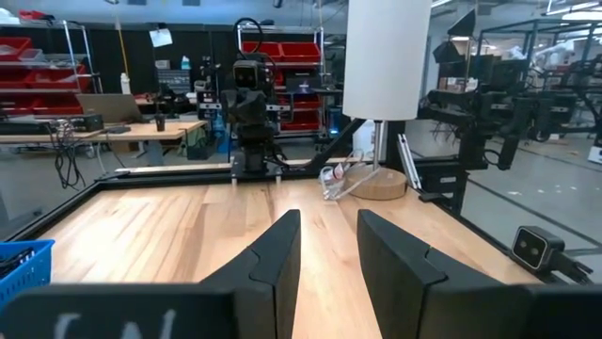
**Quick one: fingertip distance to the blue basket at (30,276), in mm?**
Close to 408 millimeters.

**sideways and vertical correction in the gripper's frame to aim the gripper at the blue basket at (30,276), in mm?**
The gripper should go 321 millimeters to the left and 172 millimeters down.

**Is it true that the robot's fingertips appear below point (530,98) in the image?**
Yes.

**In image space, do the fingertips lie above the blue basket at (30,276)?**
Yes.

